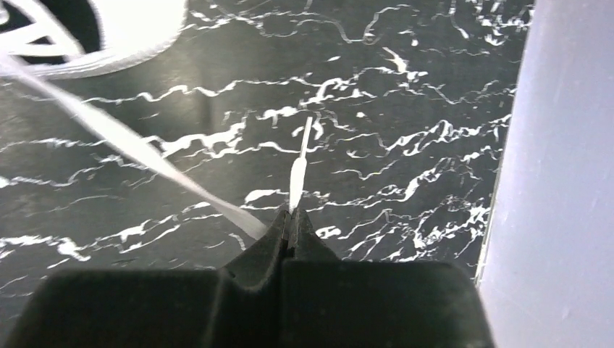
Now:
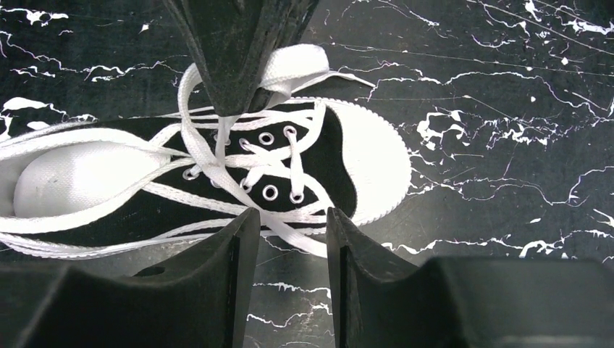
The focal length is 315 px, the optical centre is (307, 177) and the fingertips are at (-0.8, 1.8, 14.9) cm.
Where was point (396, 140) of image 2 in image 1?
out of view
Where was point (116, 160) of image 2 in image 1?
out of view
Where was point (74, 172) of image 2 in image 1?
out of view
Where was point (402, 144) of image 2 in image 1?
out of view
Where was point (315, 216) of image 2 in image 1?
[38, 45]
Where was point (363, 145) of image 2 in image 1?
out of view
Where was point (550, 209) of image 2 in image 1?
[347, 47]
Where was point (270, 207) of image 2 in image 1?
out of view
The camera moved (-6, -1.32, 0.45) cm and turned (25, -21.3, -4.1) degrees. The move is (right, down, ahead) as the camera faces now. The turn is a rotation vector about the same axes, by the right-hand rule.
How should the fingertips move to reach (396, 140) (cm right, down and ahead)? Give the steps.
In image 1: out of view, so can't triangulate
Depth by eye ~ 20.8 cm
Right of the camera = (x - centre x) * depth / focal length = (396 - 307) * 20.8 / 315 = 5.9 cm
Down from the camera = (y - centre y) * depth / focal length = (140 - 177) * 20.8 / 315 = -2.4 cm
Offset = (right, down, depth) - fingertips = (5.9, -2.4, 20.8) - (-0.8, 1.8, 14.9) = (6.7, -4.2, 5.9) cm
Between the fingers? no
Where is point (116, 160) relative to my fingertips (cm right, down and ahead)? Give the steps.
In image 1: out of view, so can't triangulate
Depth by eye ~ 16.1 cm
Right of the camera = (x - centre x) * depth / focal length = (116 - 307) * 16.1 / 315 = -9.8 cm
Down from the camera = (y - centre y) * depth / focal length = (160 - 177) * 16.1 / 315 = -0.9 cm
Offset = (right, down, depth) - fingertips = (-9.8, -0.9, 16.1) - (-0.8, 1.8, 14.9) = (-9.0, -2.7, 1.2) cm
Between the fingers? no
